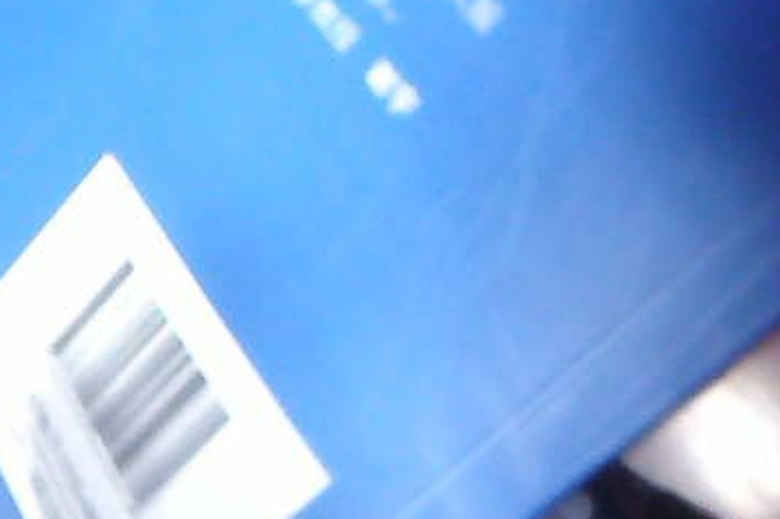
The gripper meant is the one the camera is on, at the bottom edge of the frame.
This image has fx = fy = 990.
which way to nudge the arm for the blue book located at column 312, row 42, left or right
right
